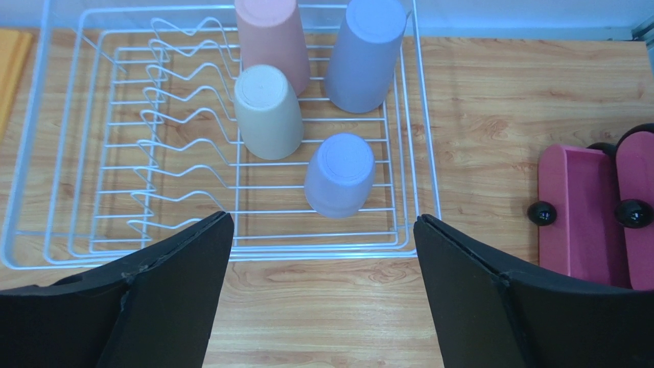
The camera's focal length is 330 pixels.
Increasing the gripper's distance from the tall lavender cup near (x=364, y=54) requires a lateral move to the left.
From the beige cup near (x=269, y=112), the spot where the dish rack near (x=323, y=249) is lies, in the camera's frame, 0.052 meters right, 0.151 meters down and 0.095 meters forward.
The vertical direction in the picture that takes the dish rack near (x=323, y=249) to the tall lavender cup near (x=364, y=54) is up.
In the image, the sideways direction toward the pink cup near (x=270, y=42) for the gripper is left.
